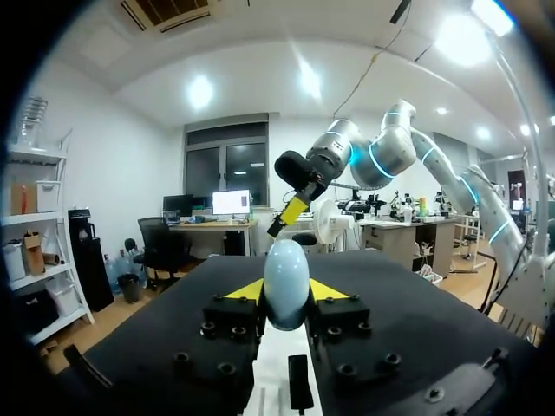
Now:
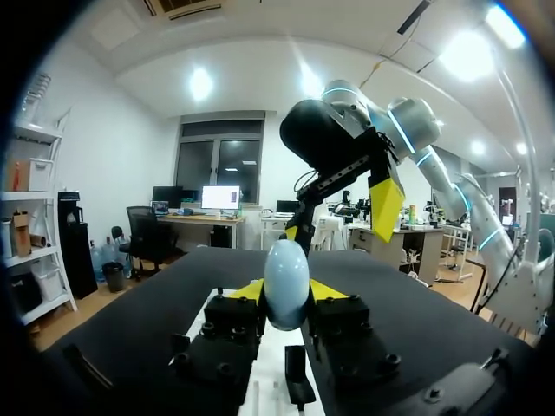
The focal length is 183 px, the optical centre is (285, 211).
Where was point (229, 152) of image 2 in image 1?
[236, 157]
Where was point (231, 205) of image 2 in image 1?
[242, 210]
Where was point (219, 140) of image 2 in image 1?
[225, 146]
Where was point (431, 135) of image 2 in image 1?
moved
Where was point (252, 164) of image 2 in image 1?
[260, 166]
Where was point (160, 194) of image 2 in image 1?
[171, 203]
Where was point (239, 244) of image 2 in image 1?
[253, 248]
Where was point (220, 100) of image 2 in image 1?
[222, 107]
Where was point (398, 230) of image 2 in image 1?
[409, 223]
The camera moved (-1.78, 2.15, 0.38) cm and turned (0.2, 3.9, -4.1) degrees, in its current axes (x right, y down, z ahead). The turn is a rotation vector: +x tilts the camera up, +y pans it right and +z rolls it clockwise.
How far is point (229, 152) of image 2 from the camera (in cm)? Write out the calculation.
In image 1: (236, 157)
Lens distortion: small
With the camera's turn undone = (236, 157) rotated by (-0.2, -3.9, 4.1) degrees = (227, 153)
Parallax in x = 227 - 229 = -2 px, too small to triangulate
Depth ~ 283.2 cm
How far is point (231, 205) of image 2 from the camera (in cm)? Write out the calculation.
In image 1: (242, 210)
Lens distortion: small
With the camera's turn undone = (242, 210) rotated by (-0.2, -3.9, 4.1) degrees = (229, 207)
Parallax in x = 229 - 231 = -2 px, too small to triangulate
Depth ~ 235.1 cm
